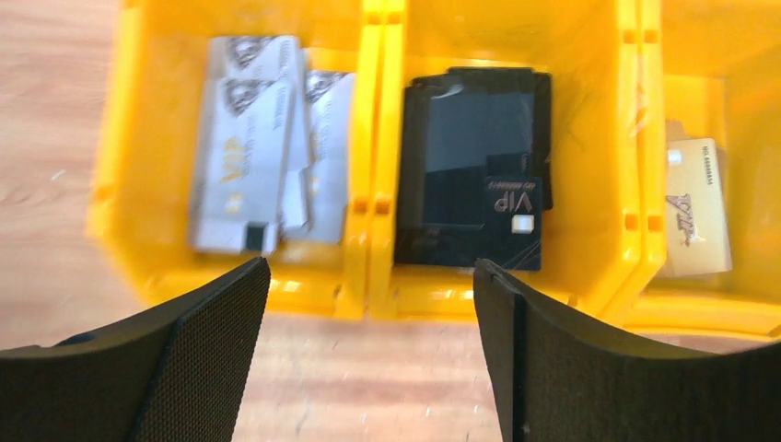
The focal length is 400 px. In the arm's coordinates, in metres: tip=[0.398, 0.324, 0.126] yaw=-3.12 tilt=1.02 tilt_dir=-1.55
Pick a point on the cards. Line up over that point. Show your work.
Cards: at (244, 157)
Spot straight below the gripper: (374, 272)
Error right in the picture ≈ -0.079 m
Error up in the picture ≈ 0.068 m
Picture right, in the arm's axes = (cos(yaw), sin(yaw)) = (cos(-3.12), sin(-3.12)) = (-1.000, -0.022)
Picture up, in the arm's axes = (-sin(yaw), cos(yaw)) = (0.022, -1.000)
Move = error right × picture right + error up × picture up = -0.079 × (-1.000, -0.022) + 0.068 × (0.022, -1.000) = (0.080, -0.066) m
New position = tip + move = (0.398, 0.324) + (0.080, -0.066) = (0.478, 0.258) m
Distance to move = √(0.080² + (-0.066)²) = 0.104 m
Lined up before moving (within 0.02 m)? 0.104 ≥ 0.02, so no
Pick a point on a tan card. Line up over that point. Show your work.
Tan card: at (695, 221)
Spot straight below the gripper: (374, 272)
Error right in the picture ≈ 0.201 m
Error up in the picture ≈ 0.033 m
Picture right, in the arm's axes = (cos(yaw), sin(yaw)) = (cos(-3.12), sin(-3.12)) = (-1.000, -0.022)
Picture up, in the arm's axes = (-sin(yaw), cos(yaw)) = (0.022, -1.000)
Move = error right × picture right + error up × picture up = 0.201 × (-1.000, -0.022) + 0.033 × (0.022, -1.000) = (-0.200, -0.037) m
New position = tip + move = (0.398, 0.324) + (-0.200, -0.037) = (0.198, 0.287) m
Distance to move = √((-0.200)² + (-0.037)²) = 0.203 m
Lined up before moving (within 0.02 m)? 0.203 ≥ 0.02, so no
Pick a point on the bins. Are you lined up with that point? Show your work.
Bins: at (367, 120)
Spot straight below the gripper: (374, 272)
Error right in the picture ≈ -0.003 m
Error up in the picture ≈ 0.066 m
Picture right, in the arm's axes = (cos(yaw), sin(yaw)) = (cos(-3.12), sin(-3.12)) = (-1.000, -0.022)
Picture up, in the arm's axes = (-sin(yaw), cos(yaw)) = (0.022, -1.000)
Move = error right × picture right + error up × picture up = -0.003 × (-1.000, -0.022) + 0.066 × (0.022, -1.000) = (0.004, -0.066) m
New position = tip + move = (0.398, 0.324) + (0.004, -0.066) = (0.402, 0.258) m
Distance to move = √(0.004² + (-0.066)²) = 0.066 m
Lined up (within 0.02 m)? 0.066 ≥ 0.02, so no
